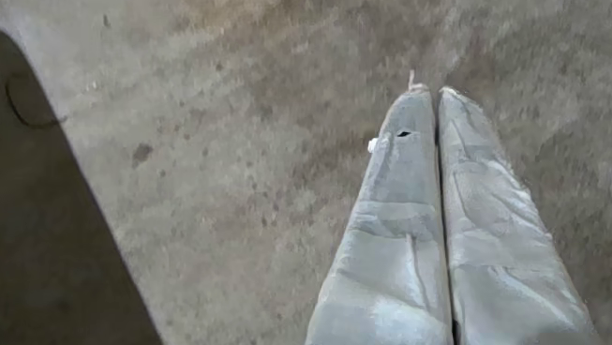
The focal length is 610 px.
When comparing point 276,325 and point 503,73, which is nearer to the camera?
point 276,325

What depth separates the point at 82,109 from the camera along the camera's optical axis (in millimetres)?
772

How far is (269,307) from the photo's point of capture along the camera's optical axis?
67.6 cm

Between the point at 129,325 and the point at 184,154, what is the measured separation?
0.654 feet

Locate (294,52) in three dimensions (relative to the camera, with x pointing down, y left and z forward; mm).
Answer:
(-152, 13, 762)

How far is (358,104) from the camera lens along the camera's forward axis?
2.403ft

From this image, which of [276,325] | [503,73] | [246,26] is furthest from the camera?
[246,26]

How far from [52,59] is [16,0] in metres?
0.109

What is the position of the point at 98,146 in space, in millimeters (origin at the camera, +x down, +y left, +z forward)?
(-32, 245, 754)

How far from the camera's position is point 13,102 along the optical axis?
0.784 metres

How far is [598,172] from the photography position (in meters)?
0.674

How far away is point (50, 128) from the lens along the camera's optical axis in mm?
769

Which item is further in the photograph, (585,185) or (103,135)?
(103,135)

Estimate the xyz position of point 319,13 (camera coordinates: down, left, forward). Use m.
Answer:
(-0.205, -0.018, 0.775)

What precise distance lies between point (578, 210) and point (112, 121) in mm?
563

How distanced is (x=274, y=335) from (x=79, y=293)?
0.222 m

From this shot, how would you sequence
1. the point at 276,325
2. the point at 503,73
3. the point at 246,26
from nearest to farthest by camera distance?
the point at 276,325
the point at 503,73
the point at 246,26

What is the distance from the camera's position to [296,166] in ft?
2.357

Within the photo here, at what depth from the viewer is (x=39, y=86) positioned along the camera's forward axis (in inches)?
30.98

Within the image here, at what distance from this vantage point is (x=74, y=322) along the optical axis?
69.6 cm

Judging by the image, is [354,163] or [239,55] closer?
[354,163]

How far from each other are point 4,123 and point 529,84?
644 mm

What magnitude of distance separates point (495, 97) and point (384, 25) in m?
0.169
